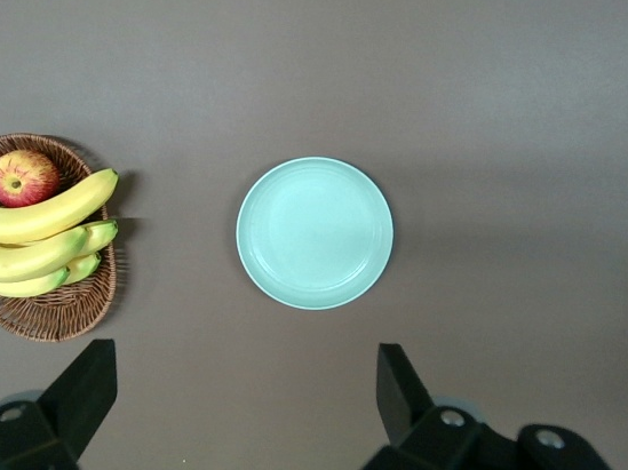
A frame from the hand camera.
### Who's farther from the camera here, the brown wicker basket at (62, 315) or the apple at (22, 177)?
The brown wicker basket.

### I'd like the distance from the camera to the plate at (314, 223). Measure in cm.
Around 58.2 centimetres.

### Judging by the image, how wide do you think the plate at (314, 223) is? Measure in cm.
Around 19.8 centimetres.

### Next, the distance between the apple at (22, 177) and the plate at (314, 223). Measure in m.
Around 0.361 metres.

